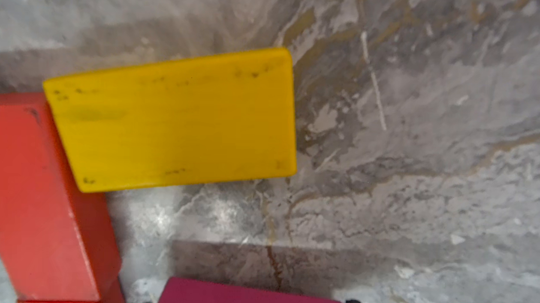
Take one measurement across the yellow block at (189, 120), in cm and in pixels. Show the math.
Physical span ≈ 5.8 cm
Edges: (59, 133), (293, 110)
Apparent span = √((293 − 59)² + (133 − 110)²) = 235 px
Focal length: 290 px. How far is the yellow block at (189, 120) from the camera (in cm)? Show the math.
Depth = focal length × physical span ÷ apparent span = 290 × 5.8 ÷ 235 = 7.2 cm
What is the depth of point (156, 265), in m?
0.105
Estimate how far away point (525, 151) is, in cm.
8.3
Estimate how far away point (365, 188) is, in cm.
9.0
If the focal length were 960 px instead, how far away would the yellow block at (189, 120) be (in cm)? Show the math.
Depth = focal length × physical span ÷ apparent span = 960 × 5.8 ÷ 235 = 23.7 cm
